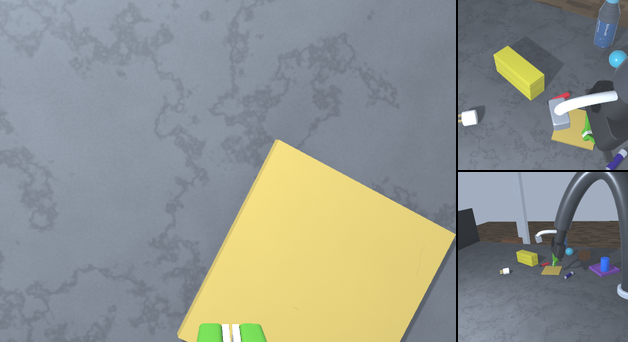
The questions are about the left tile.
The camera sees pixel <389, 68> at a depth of 19.3cm.
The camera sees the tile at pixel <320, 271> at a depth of 18.9cm.
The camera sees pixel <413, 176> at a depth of 19.8cm.
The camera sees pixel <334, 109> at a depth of 18.9cm.
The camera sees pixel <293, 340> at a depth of 18.8cm.
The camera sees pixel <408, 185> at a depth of 19.8cm.
